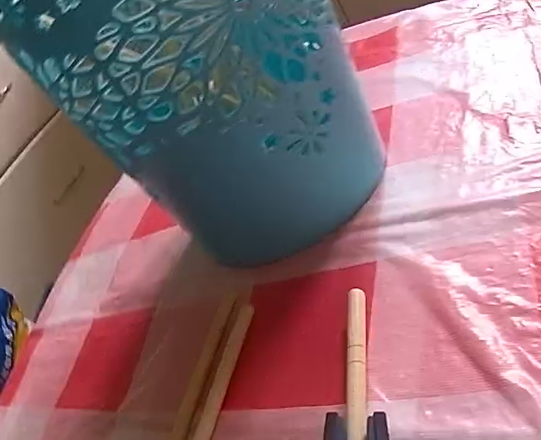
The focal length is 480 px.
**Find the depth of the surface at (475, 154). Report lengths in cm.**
Seen from the camera, the surface at (475, 154) lies at a depth of 19 cm.

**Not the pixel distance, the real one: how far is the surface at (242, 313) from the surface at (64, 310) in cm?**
Measured point to point, the surface at (242, 313) and the surface at (64, 310) are 16 cm apart.

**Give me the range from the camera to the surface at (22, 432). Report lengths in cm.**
Measured from the camera, the surface at (22, 432) is 22 cm away.

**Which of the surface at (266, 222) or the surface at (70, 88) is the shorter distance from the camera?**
Of the surface at (266, 222) and the surface at (70, 88), nearest the camera position is the surface at (70, 88).

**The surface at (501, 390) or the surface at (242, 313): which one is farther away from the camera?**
Between the surface at (501, 390) and the surface at (242, 313), the more distant from the lens is the surface at (242, 313).

